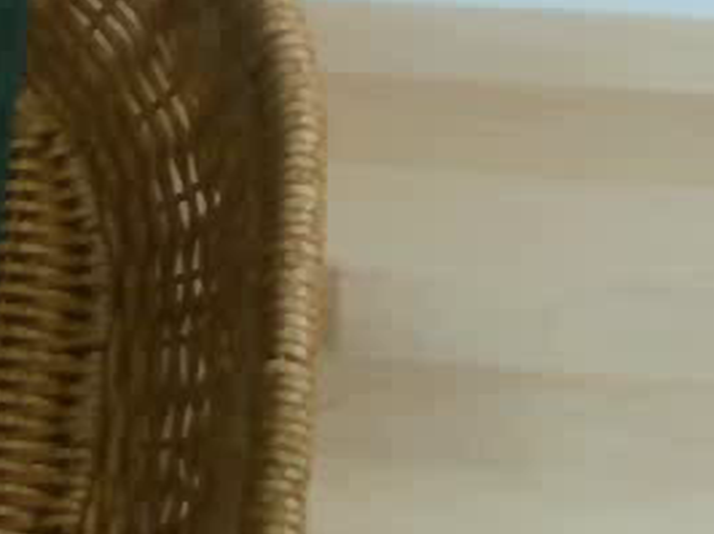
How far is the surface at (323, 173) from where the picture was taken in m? 0.299 m
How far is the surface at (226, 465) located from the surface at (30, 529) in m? 0.061 m
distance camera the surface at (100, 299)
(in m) 0.358 m
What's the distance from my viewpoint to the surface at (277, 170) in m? 0.301 m
